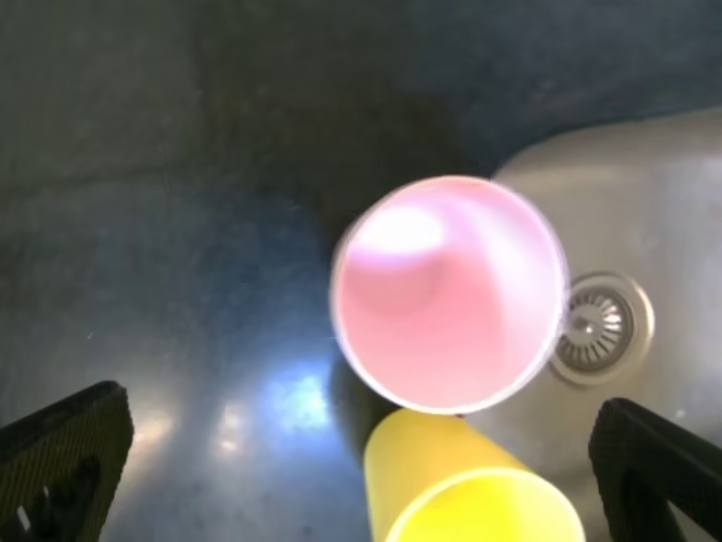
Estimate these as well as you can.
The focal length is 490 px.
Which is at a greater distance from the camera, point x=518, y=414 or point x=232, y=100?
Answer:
That would be point x=518, y=414.
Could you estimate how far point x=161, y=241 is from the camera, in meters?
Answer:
0.211 m.
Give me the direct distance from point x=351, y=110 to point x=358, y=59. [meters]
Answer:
My estimate is 0.023 m.
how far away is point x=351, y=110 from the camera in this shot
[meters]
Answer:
Close to 0.223 m.
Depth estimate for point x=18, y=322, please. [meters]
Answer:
Close to 0.201 m.
